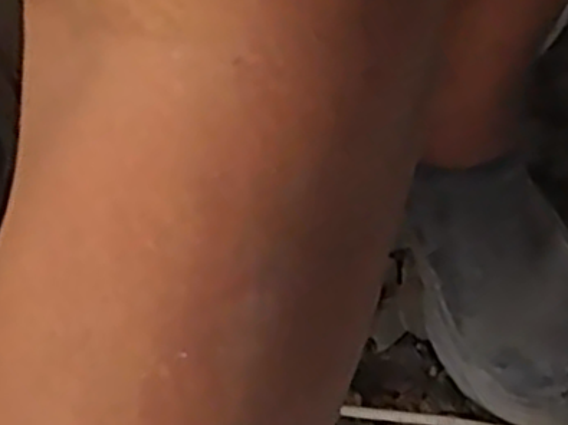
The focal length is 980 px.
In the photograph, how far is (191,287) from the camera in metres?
0.159

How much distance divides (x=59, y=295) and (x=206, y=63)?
0.047 metres

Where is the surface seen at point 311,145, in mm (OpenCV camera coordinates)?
(5, -10, 156)

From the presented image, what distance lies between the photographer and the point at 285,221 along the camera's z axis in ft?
0.523

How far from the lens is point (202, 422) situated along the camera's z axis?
0.168 m

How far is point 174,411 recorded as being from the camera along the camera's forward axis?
166 mm

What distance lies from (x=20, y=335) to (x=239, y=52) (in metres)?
0.064

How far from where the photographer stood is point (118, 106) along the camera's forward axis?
0.510ft

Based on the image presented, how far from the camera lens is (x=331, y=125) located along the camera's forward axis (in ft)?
0.508

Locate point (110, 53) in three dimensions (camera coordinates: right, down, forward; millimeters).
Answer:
(-26, -23, 156)

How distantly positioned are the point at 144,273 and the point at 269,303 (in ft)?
0.069

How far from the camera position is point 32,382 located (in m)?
0.172

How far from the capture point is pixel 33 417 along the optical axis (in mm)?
173

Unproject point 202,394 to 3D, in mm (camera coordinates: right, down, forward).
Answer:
(-14, 31, 166)

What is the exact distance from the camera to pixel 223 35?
0.145 m
